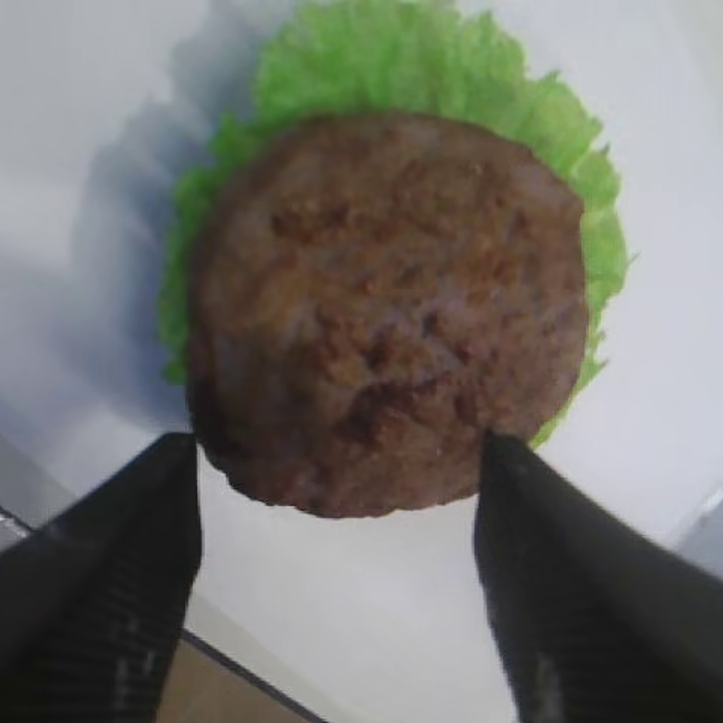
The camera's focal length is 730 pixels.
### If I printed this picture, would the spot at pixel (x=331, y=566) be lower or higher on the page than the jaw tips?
lower

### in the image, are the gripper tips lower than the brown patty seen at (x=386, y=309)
yes

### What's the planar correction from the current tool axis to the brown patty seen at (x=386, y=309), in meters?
0.009 to the right, 0.020 up

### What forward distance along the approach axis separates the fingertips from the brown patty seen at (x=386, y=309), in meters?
0.033

